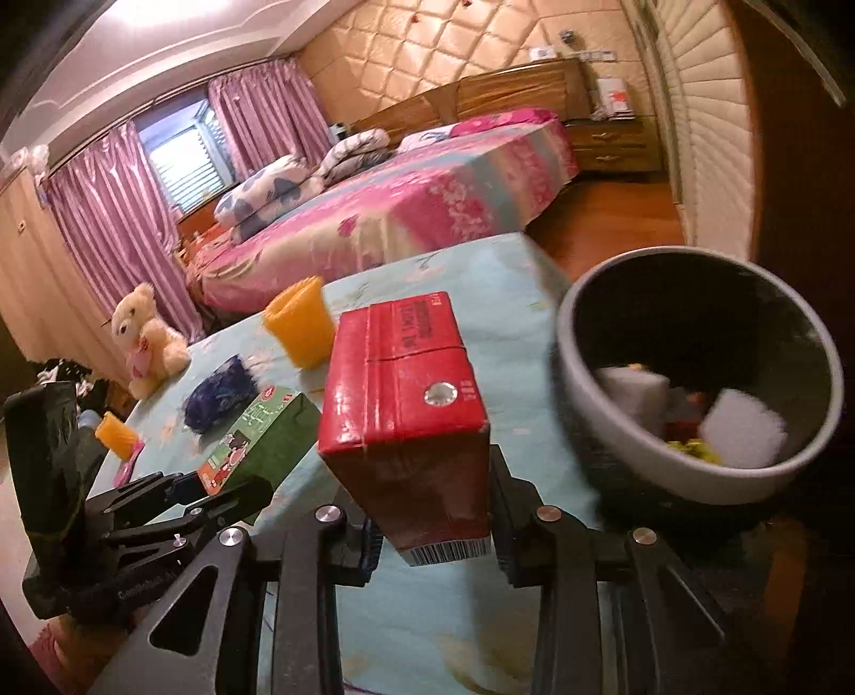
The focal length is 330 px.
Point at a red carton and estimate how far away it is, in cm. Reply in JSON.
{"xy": [405, 425], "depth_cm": 6.2}
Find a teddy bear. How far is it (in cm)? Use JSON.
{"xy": [155, 348], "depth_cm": 42.4}
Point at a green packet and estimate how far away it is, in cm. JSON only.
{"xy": [274, 433], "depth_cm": 16.8}
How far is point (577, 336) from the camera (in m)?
0.168
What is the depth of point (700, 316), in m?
0.187
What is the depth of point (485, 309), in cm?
25.3
